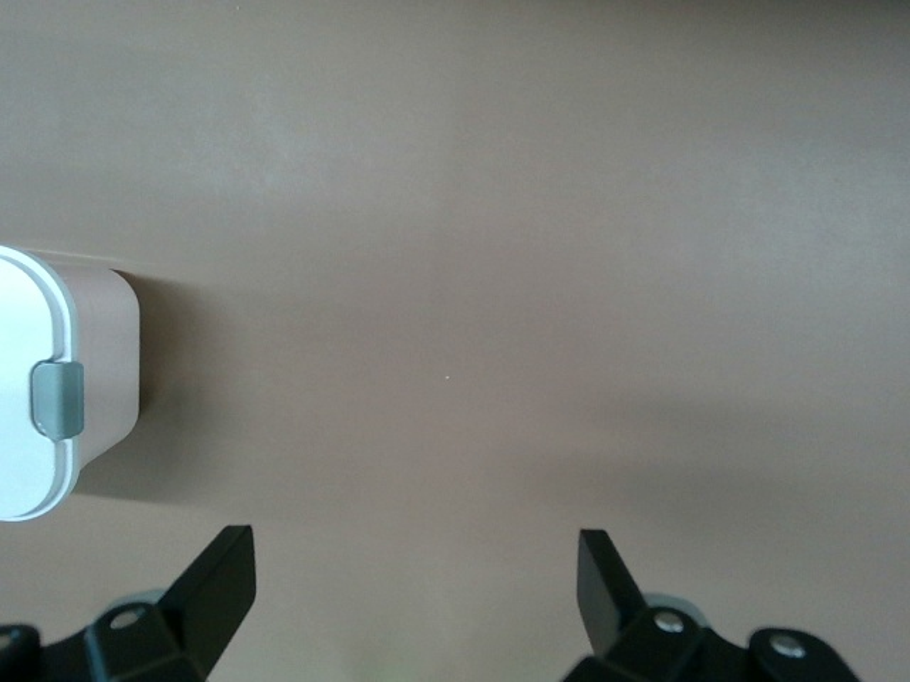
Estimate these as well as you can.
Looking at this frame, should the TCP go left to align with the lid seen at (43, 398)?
Yes.
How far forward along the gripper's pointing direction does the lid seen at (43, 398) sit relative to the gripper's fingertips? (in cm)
The lid seen at (43, 398): 27.0 cm.
